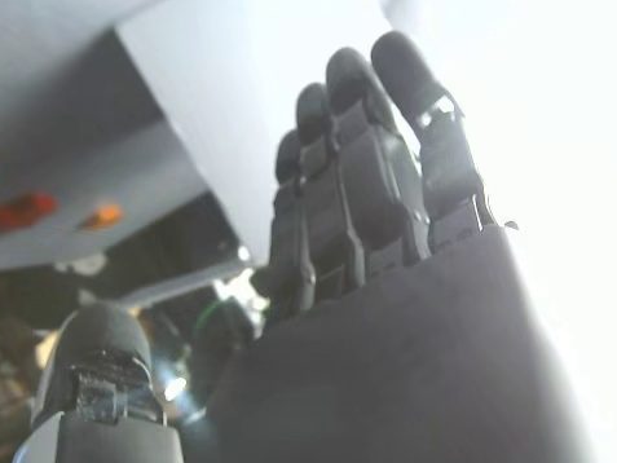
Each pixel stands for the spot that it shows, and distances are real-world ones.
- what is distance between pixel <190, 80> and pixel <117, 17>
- 5.5 centimetres
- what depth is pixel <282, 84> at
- 24.7 centimetres
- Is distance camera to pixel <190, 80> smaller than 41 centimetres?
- yes
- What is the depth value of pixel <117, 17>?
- 24.2 centimetres
